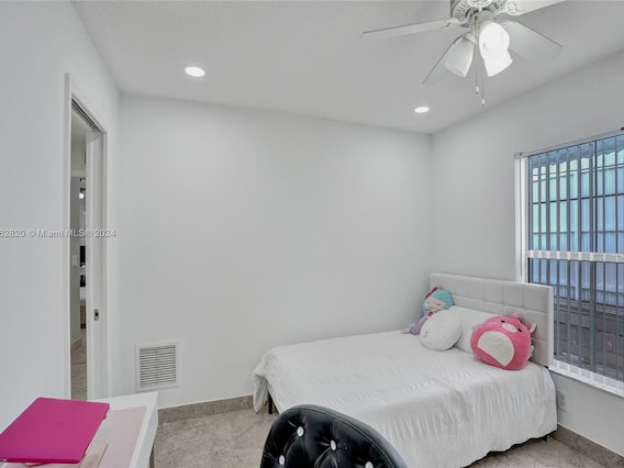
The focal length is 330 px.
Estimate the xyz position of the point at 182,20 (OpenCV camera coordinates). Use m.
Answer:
(-0.69, -1.14, 1.81)

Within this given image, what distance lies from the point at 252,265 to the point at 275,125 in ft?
4.27

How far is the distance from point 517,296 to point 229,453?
2.44 m

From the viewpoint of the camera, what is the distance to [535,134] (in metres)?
2.56

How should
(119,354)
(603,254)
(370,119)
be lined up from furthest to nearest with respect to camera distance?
(370,119)
(119,354)
(603,254)

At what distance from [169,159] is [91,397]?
5.82ft

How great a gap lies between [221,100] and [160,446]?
2.70 meters

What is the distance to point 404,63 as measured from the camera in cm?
219

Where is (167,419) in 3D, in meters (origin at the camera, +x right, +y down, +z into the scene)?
(-1.16, 1.50, 2.74)

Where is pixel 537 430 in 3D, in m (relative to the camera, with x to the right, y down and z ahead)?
(1.58, 1.37, 2.25)

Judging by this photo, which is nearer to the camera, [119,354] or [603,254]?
[603,254]

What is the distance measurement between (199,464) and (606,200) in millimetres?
3210

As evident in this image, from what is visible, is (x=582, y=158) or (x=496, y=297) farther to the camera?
(x=496, y=297)

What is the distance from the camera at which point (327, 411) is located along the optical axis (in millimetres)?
1028

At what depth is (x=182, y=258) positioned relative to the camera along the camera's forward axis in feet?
9.26

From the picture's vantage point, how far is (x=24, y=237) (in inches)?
47.3

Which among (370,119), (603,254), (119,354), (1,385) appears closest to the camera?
(1,385)

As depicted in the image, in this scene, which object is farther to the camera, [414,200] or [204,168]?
[414,200]

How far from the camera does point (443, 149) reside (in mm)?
3530

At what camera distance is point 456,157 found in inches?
132

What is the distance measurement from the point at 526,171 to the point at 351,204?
156cm

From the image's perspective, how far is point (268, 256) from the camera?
3.06 meters

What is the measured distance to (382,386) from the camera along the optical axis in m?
2.12
